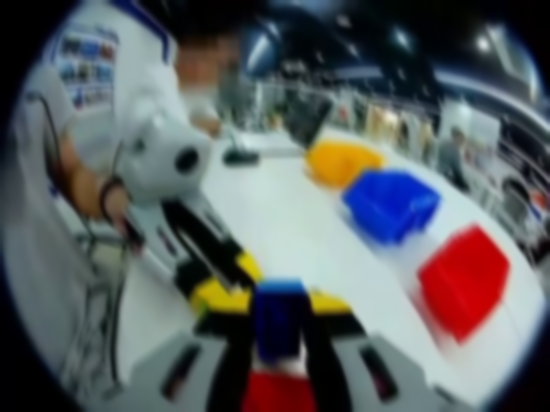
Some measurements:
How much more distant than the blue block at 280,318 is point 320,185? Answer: 296 millimeters.
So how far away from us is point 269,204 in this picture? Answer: 309 millimeters.
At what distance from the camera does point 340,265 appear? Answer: 204 millimeters.
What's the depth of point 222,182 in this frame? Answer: 366 millimeters.
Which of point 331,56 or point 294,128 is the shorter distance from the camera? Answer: Point 294,128.
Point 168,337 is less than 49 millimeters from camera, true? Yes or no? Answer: No.
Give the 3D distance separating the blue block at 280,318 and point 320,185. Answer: 331 millimeters.
